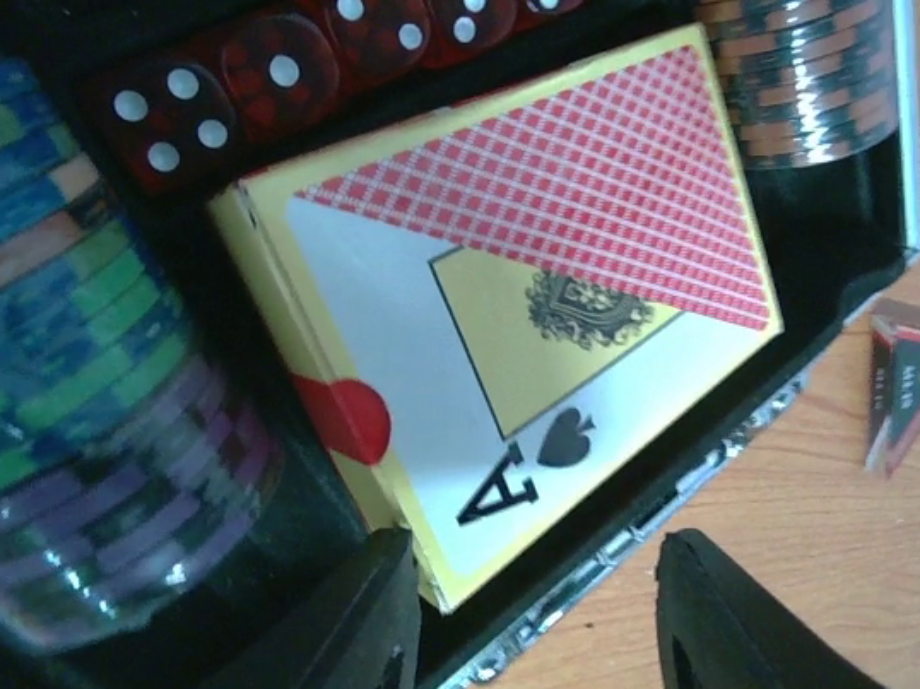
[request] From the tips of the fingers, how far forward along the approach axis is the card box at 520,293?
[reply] 1.1 inches
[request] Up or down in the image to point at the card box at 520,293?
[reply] up
